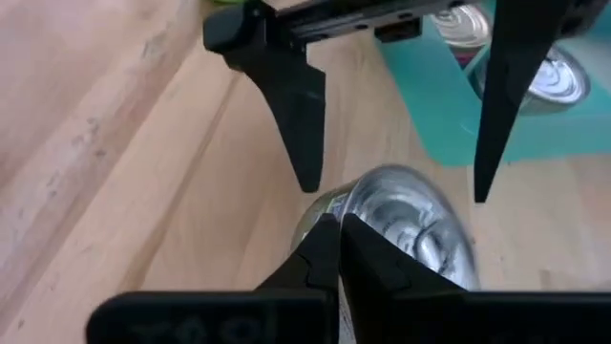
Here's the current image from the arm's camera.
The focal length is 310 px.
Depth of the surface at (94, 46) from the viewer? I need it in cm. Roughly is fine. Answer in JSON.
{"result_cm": 24}
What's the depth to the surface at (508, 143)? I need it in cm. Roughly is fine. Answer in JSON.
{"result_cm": 21}
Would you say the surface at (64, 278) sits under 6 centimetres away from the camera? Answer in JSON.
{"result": false}
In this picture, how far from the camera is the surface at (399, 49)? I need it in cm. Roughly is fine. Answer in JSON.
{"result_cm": 25}
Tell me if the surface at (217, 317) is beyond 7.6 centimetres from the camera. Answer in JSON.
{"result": false}
